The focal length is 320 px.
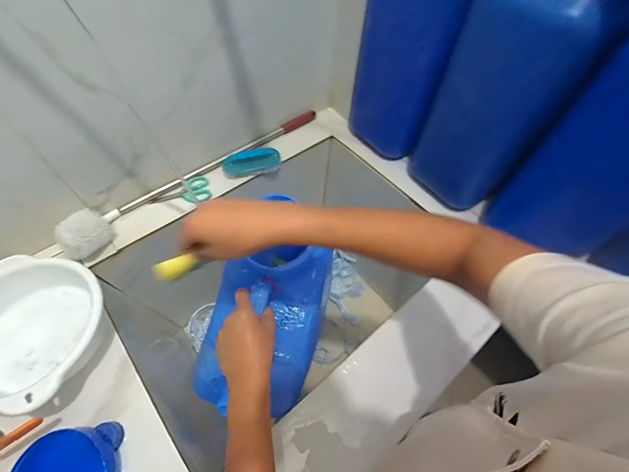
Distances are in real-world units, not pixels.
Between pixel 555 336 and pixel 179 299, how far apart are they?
111.3 cm

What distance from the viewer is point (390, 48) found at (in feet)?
1.857

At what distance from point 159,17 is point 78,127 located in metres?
0.206

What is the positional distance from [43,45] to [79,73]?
4.7 cm

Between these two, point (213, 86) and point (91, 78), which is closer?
point (91, 78)

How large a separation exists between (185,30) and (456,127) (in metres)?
0.489

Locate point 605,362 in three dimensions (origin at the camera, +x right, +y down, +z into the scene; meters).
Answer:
(0.163, 0.071, 0.179)

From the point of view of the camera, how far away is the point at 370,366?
508mm

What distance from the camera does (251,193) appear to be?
0.750 m

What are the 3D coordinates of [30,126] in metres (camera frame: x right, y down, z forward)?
(-0.394, -0.152, 0.442)

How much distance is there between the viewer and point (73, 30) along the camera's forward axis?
1.379 ft

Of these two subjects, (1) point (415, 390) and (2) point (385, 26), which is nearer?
(1) point (415, 390)

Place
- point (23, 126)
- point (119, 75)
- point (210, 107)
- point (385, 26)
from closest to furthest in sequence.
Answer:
1. point (23, 126)
2. point (119, 75)
3. point (385, 26)
4. point (210, 107)

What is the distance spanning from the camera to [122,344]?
0.504m

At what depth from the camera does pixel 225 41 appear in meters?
0.545

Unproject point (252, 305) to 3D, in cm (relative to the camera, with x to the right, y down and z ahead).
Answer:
(-8.3, 9.3, 42.8)

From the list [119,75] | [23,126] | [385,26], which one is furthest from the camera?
[385,26]

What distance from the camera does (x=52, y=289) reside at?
1.665 feet

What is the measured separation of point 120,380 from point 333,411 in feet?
1.065

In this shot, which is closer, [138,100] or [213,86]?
[138,100]

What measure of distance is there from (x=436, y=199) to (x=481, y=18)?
1.077 feet

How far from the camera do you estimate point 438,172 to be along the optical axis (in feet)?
2.147

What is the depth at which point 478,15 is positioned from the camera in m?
0.446
